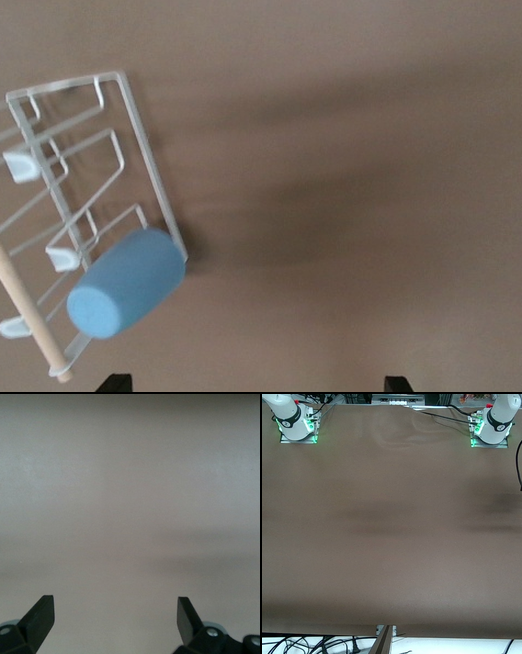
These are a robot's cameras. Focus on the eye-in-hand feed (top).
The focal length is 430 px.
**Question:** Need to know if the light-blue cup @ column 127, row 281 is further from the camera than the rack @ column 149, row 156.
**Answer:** Nope

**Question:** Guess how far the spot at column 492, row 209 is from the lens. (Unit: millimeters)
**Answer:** 427 millimeters

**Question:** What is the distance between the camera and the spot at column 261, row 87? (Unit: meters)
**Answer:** 0.418 meters

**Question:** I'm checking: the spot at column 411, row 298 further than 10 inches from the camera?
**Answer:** Yep

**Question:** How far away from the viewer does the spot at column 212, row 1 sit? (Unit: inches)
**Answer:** 15.5 inches

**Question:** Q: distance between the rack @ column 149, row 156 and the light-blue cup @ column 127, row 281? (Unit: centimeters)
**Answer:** 14.3 centimeters

